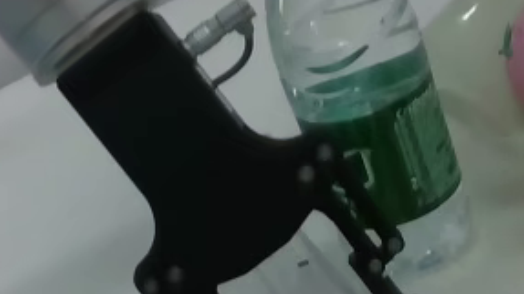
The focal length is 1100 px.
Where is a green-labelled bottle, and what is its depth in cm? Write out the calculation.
Location: (366, 81)
Opposite edges: (279, 80), (421, 36)
Size in the image = √((421 - 279)² + (80 - 36)²) = 149 px
Real size ≈ 5.9 cm
Depth = focal length · real size / size in the image = 1100 · 5.9 / 149 = 43.6 cm
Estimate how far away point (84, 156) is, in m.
0.715
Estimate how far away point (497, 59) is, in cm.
56.6
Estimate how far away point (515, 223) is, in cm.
48.8
